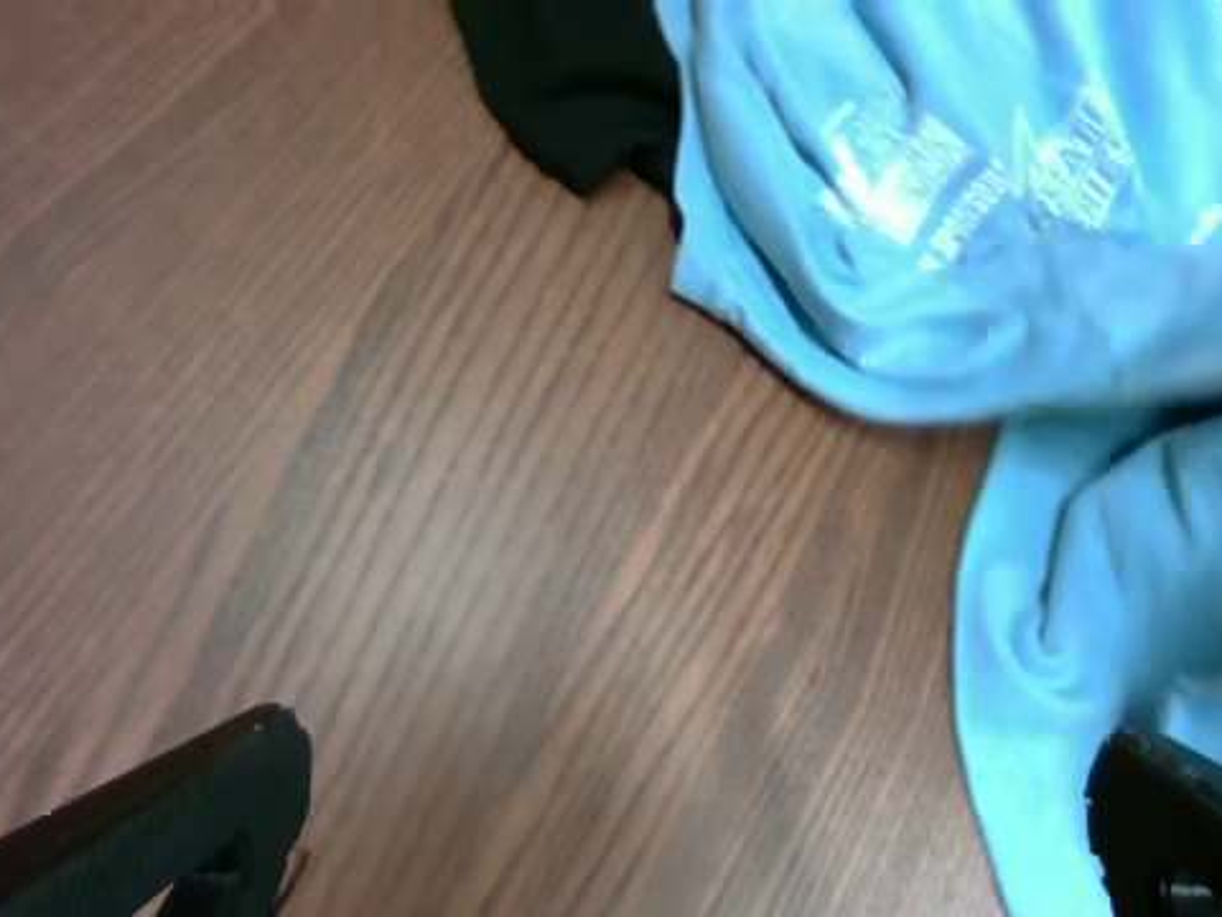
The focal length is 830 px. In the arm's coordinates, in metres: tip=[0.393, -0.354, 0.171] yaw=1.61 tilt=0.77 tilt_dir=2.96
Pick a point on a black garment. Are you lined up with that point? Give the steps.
Black garment: at (568, 54)
Going straight down, the gripper lands at: (584, 722)
Error right in the image ≈ -0.019 m
Error up in the image ≈ 0.234 m
Image right, in the arm's axes = (cos(yaw), sin(yaw)) = (cos(1.61), sin(1.61)) = (-0.039, 0.999)
Image up, in the arm's axes = (-sin(yaw), cos(yaw)) = (-0.999, -0.039)
Move = error right × image right + error up × image up = -0.019 × (-0.039, 0.999) + 0.234 × (-0.999, -0.039) = (-0.233, -0.028) m
New position = tip + move = (0.393, -0.354) + (-0.233, -0.028) = (0.160, -0.382) m
Distance to move = √((-0.233)² + (-0.028)²) = 0.235 m
Lined up (within 0.02 m)? 0.235 ≥ 0.02, so no
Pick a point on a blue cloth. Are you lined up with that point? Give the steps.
Blue cloth: at (989, 243)
Going straight down, the gripper lands at: (584, 722)
Error right in the image ≈ 0.150 m
Error up in the image ≈ 0.184 m
Image right, in the arm's axes = (cos(yaw), sin(yaw)) = (cos(1.61), sin(1.61)) = (-0.039, 0.999)
Image up, in the arm's axes = (-sin(yaw), cos(yaw)) = (-0.999, -0.039)
Move = error right × image right + error up × image up = 0.150 × (-0.039, 0.999) + 0.184 × (-0.999, -0.039) = (-0.190, 0.143) m
New position = tip + move = (0.393, -0.354) + (-0.190, 0.143) = (0.203, -0.211) m
Distance to move = √((-0.190)² + 0.143²) = 0.238 m
Lined up (within 0.02 m)? 0.238 ≥ 0.02, so no
